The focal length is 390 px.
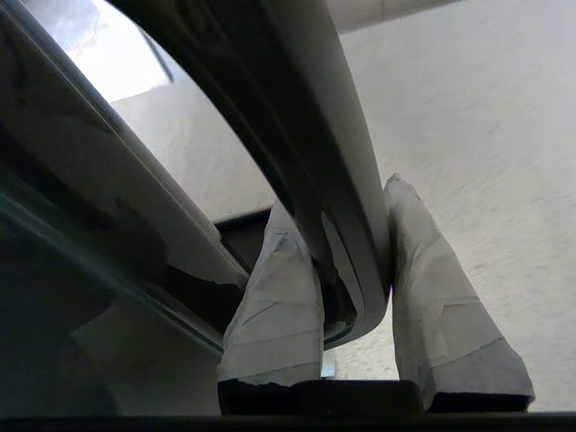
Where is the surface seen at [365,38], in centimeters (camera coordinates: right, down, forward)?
(8.8, -20.1, 43.3)

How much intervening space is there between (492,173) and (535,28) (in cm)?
19.7

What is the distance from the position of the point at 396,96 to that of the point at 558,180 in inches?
6.34

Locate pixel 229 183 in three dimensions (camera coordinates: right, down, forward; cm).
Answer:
(-5.4, -3.0, 36.4)

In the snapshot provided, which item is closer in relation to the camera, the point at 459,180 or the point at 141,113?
the point at 459,180

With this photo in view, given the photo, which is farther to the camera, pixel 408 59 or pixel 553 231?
pixel 408 59

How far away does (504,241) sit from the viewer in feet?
0.859

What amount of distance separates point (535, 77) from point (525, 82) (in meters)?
0.011

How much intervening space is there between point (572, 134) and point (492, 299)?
15.7 cm

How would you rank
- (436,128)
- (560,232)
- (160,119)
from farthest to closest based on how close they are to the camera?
(160,119) > (436,128) > (560,232)

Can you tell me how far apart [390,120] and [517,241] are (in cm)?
15.4

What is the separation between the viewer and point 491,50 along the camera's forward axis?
0.370 m

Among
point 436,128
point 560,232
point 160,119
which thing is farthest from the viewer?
point 160,119

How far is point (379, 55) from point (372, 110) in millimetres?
86

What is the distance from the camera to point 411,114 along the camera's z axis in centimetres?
34.8

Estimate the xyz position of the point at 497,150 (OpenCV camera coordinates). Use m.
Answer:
(0.170, -0.053, 0.301)

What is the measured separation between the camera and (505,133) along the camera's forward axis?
1.015 feet

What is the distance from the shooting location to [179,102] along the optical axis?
0.446 metres

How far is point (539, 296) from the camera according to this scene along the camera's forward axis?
0.785ft

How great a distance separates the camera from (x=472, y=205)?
28.2cm

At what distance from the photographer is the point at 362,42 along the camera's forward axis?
16.89 inches

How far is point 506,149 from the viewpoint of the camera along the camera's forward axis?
30.0 centimetres
